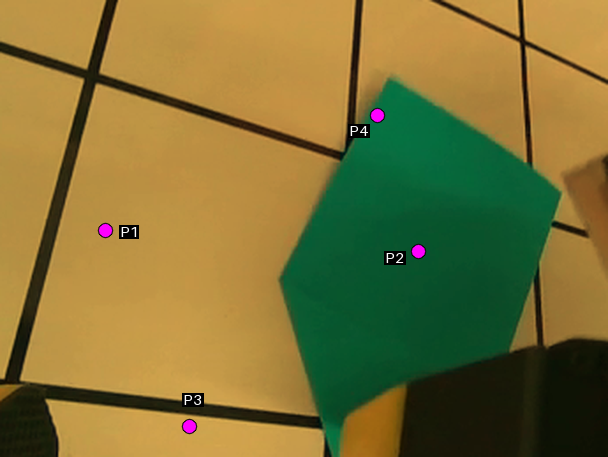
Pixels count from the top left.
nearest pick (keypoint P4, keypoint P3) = keypoint P3
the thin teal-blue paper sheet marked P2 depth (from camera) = 27.9 centimeters
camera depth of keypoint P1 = 22.5 centimeters
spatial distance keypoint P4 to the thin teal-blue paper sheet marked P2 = 5.9 centimeters
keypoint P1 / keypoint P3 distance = 6.5 centimeters
